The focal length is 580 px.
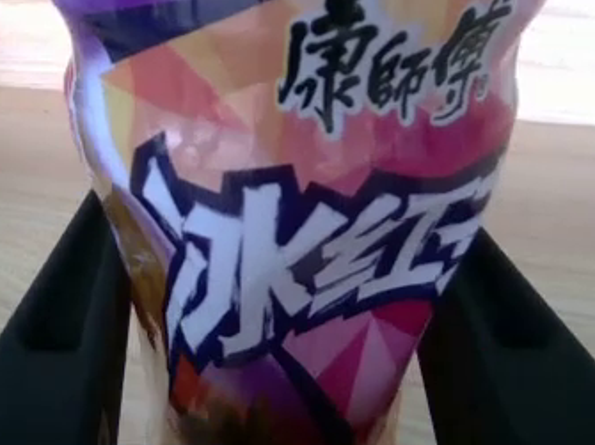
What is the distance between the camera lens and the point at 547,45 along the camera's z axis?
0.358 m

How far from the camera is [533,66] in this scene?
1.204ft

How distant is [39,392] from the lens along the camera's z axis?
0.229 feet

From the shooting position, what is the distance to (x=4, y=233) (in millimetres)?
289

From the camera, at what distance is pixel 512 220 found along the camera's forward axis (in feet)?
0.932

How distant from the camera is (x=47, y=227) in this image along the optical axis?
0.291 metres

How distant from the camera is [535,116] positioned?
38.3 centimetres
